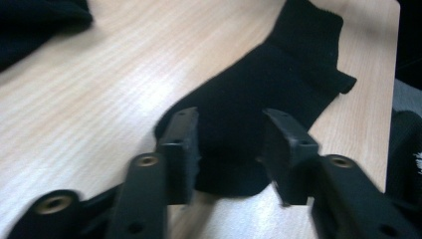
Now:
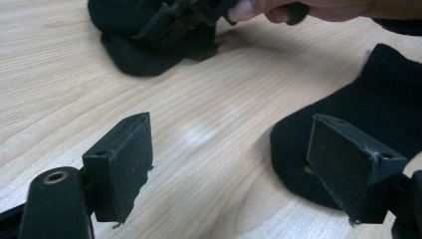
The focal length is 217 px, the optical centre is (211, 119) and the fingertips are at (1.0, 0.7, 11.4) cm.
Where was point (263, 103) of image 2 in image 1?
[157, 84]
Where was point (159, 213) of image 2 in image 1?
out of view
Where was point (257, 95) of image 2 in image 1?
[149, 75]
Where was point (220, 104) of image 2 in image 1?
[100, 95]
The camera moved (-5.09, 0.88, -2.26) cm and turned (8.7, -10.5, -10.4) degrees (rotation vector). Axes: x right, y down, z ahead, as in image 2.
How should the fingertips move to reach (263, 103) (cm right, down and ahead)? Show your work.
In image 1: (157, 84)
Lens distortion: small
With the camera's turn undone = (157, 84) rotated by (-8.7, 10.5, 10.4) degrees = (202, 112)
Shift in x = 202 - 263 = -61 px
Pixels from centre = 202 - 211 = -9 px
Depth = (focal length · move right - pixels from centre · move ahead) / shift = (217 · (-5.09) - (-9) · (-2.26)) / (-61) = (-1104.53 - 20.34) / (-61) = -1124.87 / (-61) = 18.4 cm
Right of the camera = (x - centre x) · depth / focal length = (263 - 211) · 18.4 / 217 = 4.4 cm
Down from the camera = (y - centre y) · depth / focal length = (103 - 119) · 18.4 / 217 = -1.4 cm
Offset = (right, down, depth) - fingertips = (4.4, -1.4, 18.4) - (1.0, 0.7, 11.4) = (3.4, -2.1, 7.0) cm
If I closed now, would that point be between the fingertips? no
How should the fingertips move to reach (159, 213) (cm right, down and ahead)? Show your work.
In image 1: out of view, so can't triangulate
Depth by eye ≈ 11.6 cm
Right of the camera = (x - centre x) · depth / focal length = (159 - 211) · 11.6 / 217 = -2.8 cm
Down from the camera = (y - centre y) · depth / focal length = (213 - 119) · 11.6 / 217 = 5.0 cm
Offset = (right, down, depth) - fingertips = (-2.8, 5.0, 11.6) - (1.0, 0.7, 11.4) = (-3.8, 4.3, 0.2) cm
If I closed now, would that point be between the fingertips? no
